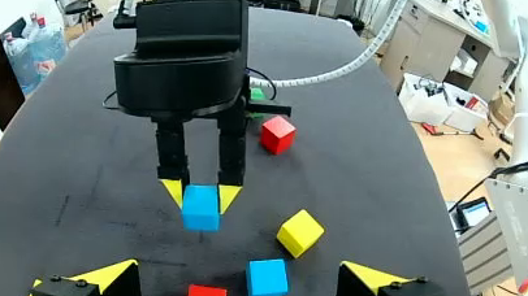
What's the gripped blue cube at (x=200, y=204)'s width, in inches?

1.2 in

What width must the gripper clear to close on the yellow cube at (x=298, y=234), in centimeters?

4.0 cm

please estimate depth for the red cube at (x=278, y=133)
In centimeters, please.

32.1 cm

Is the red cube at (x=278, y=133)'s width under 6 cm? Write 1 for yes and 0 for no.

1

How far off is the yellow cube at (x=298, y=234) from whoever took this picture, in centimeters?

24.3 cm

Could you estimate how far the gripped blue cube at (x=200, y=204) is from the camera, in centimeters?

23.2 cm

